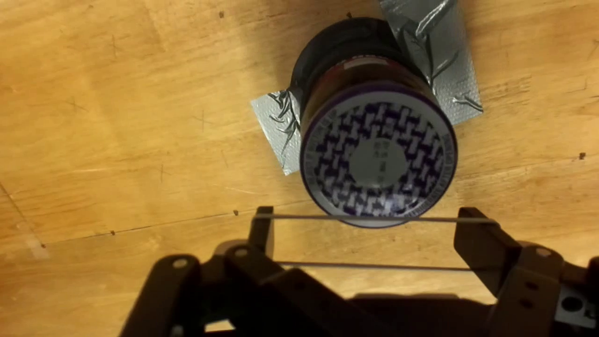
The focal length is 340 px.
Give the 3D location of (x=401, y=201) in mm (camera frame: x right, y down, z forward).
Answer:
(45, 14, 154)

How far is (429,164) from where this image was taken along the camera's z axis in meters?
0.145

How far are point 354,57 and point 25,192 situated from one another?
34.9 cm

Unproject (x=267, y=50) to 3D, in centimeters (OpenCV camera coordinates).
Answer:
(-2.6, -9.1, 26.2)

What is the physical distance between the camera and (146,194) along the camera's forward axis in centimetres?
32.9

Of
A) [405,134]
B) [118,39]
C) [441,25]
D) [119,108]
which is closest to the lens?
[405,134]

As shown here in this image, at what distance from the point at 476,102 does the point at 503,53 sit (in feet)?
0.125

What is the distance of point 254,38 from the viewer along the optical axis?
259mm

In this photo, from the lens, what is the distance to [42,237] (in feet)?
1.196

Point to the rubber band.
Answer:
[375,266]

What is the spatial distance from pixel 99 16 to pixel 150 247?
22.0 centimetres

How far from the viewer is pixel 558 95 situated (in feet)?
0.844

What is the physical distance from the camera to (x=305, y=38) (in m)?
0.256

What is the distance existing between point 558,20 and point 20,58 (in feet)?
1.344

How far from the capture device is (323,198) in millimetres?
157

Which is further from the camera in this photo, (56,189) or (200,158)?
(56,189)

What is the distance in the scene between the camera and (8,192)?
1.124 ft

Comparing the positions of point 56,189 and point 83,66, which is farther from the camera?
point 56,189
